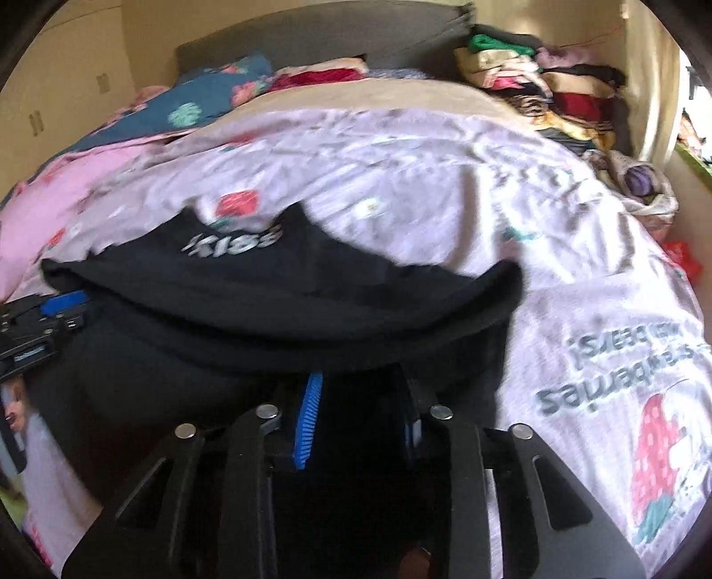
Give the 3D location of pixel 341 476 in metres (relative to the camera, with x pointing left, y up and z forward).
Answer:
(0.006, -0.079, 0.098)

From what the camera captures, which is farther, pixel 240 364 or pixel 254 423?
pixel 240 364

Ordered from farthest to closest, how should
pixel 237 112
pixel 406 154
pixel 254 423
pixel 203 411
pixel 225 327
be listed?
pixel 237 112 > pixel 406 154 > pixel 225 327 > pixel 203 411 > pixel 254 423

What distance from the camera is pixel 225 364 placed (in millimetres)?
129

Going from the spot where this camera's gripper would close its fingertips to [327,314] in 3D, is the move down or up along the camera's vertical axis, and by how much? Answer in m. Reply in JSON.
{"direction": "up", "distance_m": 0.025}

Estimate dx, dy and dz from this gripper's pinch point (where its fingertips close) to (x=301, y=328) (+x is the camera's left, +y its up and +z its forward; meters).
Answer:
(0.028, 0.018, 0.007)

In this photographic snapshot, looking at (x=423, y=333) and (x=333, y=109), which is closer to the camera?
(x=423, y=333)

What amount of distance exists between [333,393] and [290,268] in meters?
0.094

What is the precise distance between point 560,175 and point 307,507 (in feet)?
1.556

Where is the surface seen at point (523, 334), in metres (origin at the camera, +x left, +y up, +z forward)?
(-0.105, -0.026, 0.145)

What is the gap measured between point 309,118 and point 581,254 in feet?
1.561

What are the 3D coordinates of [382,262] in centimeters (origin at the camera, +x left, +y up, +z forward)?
(-1.9, 2.0, 18.3)

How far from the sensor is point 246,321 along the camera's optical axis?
13.8 centimetres

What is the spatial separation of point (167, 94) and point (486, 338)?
116.4cm

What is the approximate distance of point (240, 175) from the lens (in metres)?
0.319

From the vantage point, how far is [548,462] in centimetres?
5.0

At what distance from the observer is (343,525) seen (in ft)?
0.271

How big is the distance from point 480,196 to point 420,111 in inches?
11.33

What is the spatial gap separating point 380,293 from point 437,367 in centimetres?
5.6

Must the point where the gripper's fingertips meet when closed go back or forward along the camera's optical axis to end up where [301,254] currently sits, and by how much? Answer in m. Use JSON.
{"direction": "forward", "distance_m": 0.061}

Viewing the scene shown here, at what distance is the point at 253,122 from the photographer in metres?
0.417

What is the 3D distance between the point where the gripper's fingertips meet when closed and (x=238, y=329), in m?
0.065

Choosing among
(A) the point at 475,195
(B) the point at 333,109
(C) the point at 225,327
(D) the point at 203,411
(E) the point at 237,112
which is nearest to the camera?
(D) the point at 203,411

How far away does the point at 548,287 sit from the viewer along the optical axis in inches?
6.40

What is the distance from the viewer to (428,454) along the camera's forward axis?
0.065 metres

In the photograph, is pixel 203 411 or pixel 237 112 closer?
pixel 203 411

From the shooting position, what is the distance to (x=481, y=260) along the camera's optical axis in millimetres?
185
